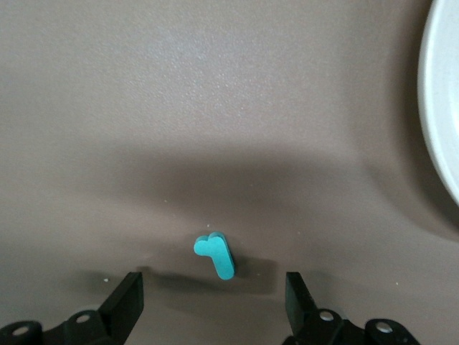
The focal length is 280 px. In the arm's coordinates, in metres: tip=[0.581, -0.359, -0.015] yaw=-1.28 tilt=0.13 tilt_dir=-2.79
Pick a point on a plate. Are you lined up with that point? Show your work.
Plate: at (439, 57)
Going straight down, the gripper lands at: (214, 280)
Gap right in the picture ≈ 0.106 m
Gap up in the picture ≈ 0.120 m
Picture right, in the arm's axes = (cos(yaw), sin(yaw)) = (cos(-1.28), sin(-1.28)) = (0.287, -0.958)
Picture up, in the arm's axes = (-sin(yaw), cos(yaw)) = (0.958, 0.287)
Move = gap right × picture right + gap up × picture up = 0.106 × (0.287, -0.958) + 0.120 × (0.958, 0.287) = (0.145, -0.067) m
Target = tip + move = (0.581, -0.359) + (0.145, -0.067) = (0.726, -0.426) m
Distance to move = √(0.145² + (-0.067)²) = 0.160 m
Lined up (within 0.02 m)? 0.160 ≥ 0.02, so no
